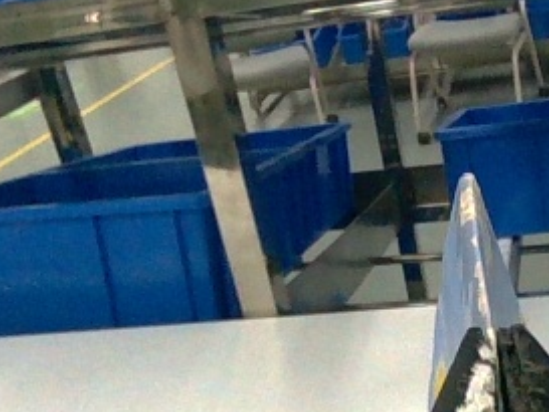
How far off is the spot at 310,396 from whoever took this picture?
~27.9 in
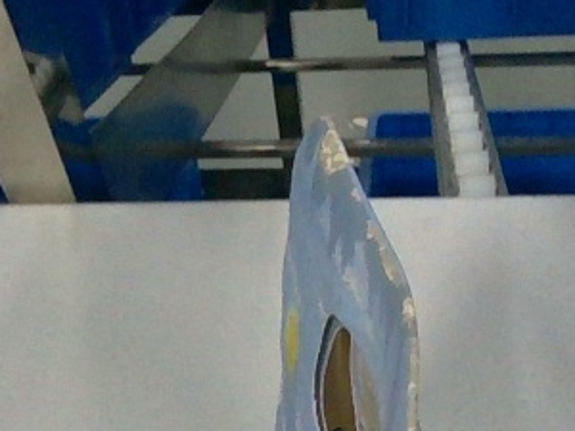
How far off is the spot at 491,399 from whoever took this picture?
~10.9 in
